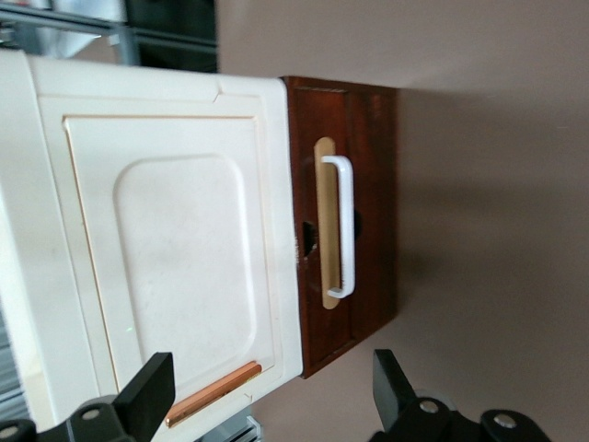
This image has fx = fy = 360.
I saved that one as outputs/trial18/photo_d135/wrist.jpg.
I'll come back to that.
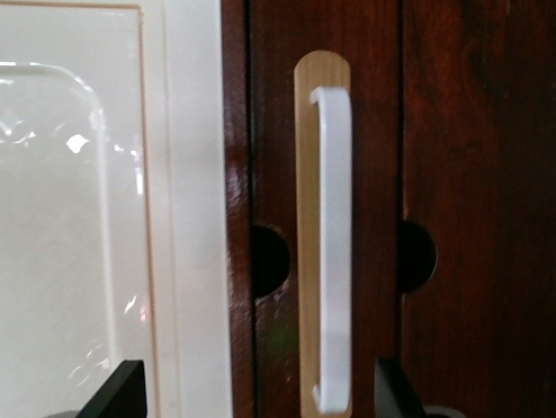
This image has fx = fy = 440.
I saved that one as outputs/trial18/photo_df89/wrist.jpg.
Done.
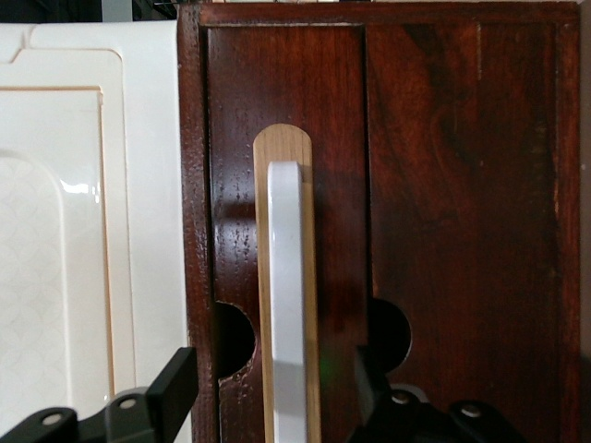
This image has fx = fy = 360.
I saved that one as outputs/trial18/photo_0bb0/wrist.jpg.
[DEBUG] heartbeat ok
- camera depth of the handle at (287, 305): 15.3 cm
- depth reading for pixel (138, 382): 18.8 cm
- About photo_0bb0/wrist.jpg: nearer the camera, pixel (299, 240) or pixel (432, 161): pixel (299, 240)
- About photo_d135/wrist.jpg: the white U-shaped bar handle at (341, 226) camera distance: 40.6 cm
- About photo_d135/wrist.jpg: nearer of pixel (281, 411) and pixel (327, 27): pixel (327, 27)
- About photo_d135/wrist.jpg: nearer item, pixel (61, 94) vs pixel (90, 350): pixel (61, 94)
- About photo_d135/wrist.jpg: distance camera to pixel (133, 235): 27.7 cm
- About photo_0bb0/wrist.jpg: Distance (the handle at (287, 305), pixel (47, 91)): 16.0 cm
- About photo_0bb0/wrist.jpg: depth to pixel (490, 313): 18.5 cm
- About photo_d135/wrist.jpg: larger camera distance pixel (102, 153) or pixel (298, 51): pixel (298, 51)
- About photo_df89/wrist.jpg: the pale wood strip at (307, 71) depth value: 22.3 cm
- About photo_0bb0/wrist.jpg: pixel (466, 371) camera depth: 18.6 cm
